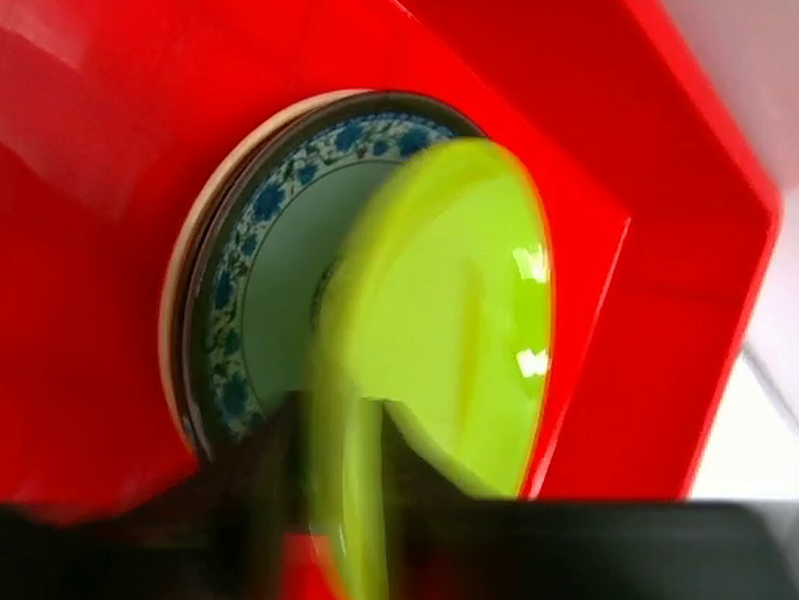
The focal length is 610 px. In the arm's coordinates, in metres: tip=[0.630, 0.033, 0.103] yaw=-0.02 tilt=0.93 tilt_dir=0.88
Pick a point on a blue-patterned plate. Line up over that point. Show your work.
Blue-patterned plate: at (285, 217)
Where the gripper would land: (265, 379)
Gap right in the image ≈ 0.008 m
Gap up in the image ≈ 0.046 m
Image right, in the arm's axes = (cos(yaw), sin(yaw)) = (cos(-0.02), sin(-0.02)) = (1.000, -0.020)
Image up, in the arm's axes = (-sin(yaw), cos(yaw)) = (0.020, 1.000)
Move = gap right · image right + gap up · image up = 0.008 · (1.000, -0.020) + 0.046 · (0.020, 1.000) = (0.009, 0.046) m
Goal = tip + move = (0.630, 0.033) + (0.009, 0.046) = (0.639, 0.079) m
Distance to move = √(0.009² + 0.046²) = 0.047 m
Lined up to begin with (within 0.02 m)? 0.047 ≥ 0.02, so no
